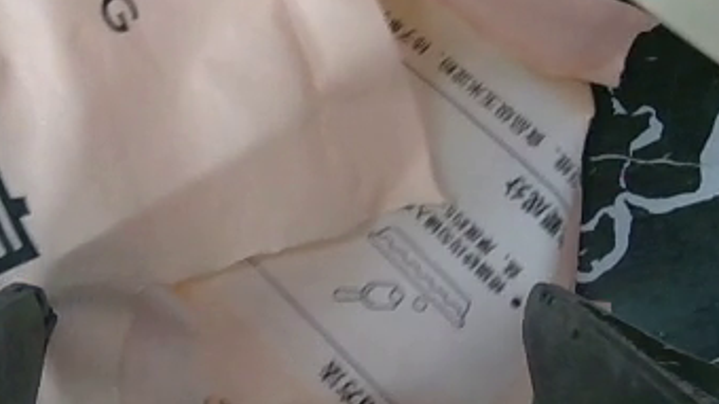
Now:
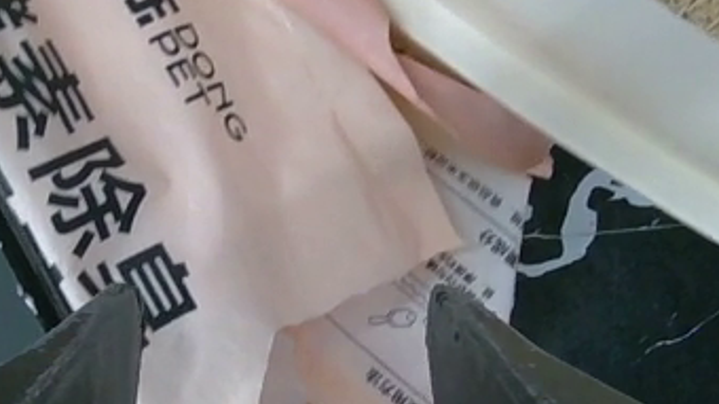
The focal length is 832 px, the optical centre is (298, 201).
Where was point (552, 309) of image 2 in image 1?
[679, 257]
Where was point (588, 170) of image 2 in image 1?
out of view
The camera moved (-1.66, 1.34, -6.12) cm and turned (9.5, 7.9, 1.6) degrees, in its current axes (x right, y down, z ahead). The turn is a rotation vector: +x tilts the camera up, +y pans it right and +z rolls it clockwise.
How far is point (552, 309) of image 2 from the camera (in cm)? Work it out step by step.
Match in image 1: (679, 257)
Lens distortion: small
With the camera's turn undone = (679, 257) rotated by (-9.5, -7.9, -1.6) degrees = (558, 383)
Shift in y = 383 − 309 = 74 px
Pixels from centre = 383 − 201 = 182 px
Depth = (focal length × move down − pixels from centre × move ahead) / shift = (832 × 1.34 − 182 × (-6.12)) / 74 = (1114.88 − (-1113.84)) / 74 = 2228.72 / 74 = 30.1 cm
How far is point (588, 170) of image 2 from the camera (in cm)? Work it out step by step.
Match in image 1: out of view, so can't triangulate
Depth ≈ 29.8 cm
